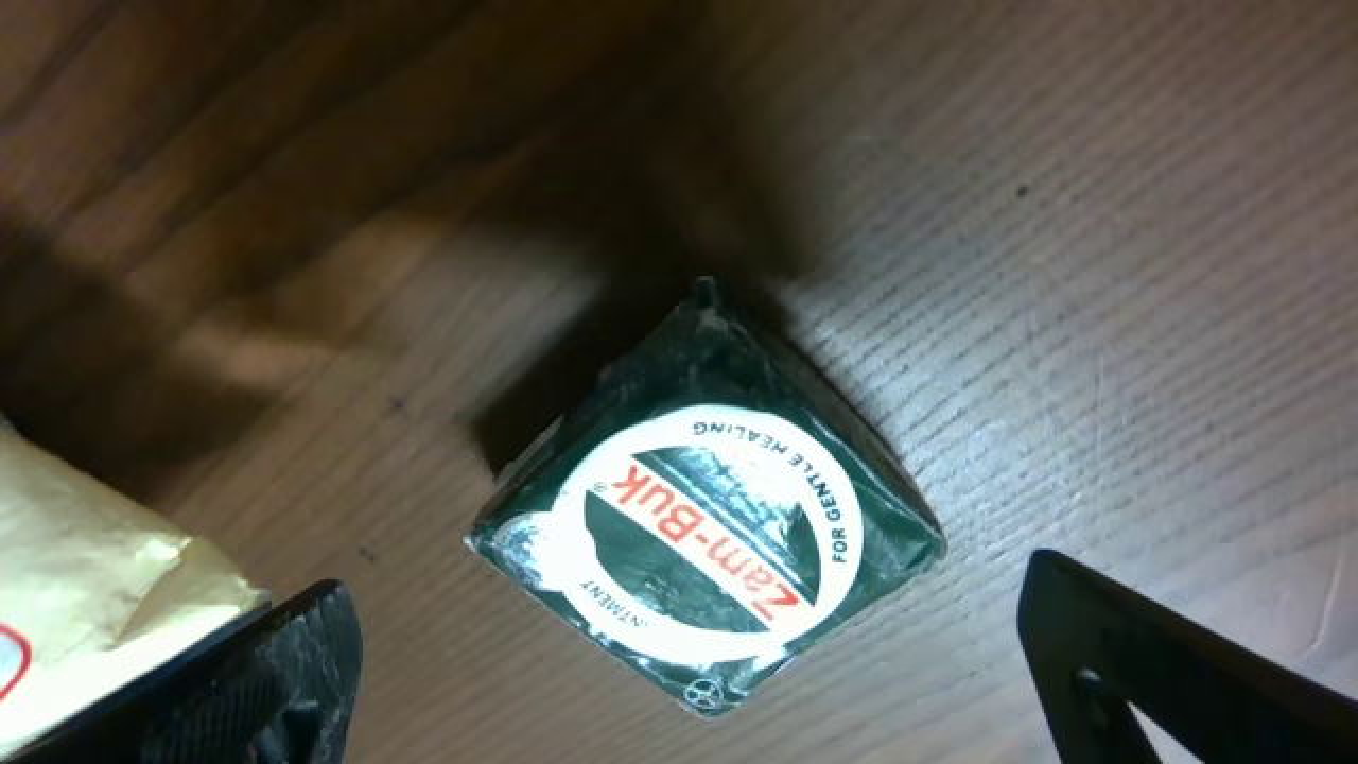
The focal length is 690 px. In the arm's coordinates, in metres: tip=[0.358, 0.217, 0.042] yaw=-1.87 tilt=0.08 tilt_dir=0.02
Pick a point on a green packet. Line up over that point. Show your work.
Green packet: pixel (705, 518)
Where the gripper would land: (676, 529)
Offset right in the image: about 0.004 m
Offset up in the image: about 0.002 m
Image right, in the arm's axes = (cos(yaw), sin(yaw)) = (cos(-1.87), sin(-1.87)) = (-0.295, -0.956)
Image up, in the arm's axes = (-sin(yaw), cos(yaw)) = (0.956, -0.295)
Move = offset right * image right + offset up * image up = 0.004 * (-0.295, -0.956) + 0.002 * (0.956, -0.295) = (0.001, -0.004) m
Goal = tip + move = (0.358, 0.217) + (0.001, -0.004) = (0.359, 0.213) m
Distance to move = sqrt(0.001^2 + (-0.004)^2) = 0.004 m
Lined up before moving (within 0.02 m)? 0.004 < 0.02, so yes
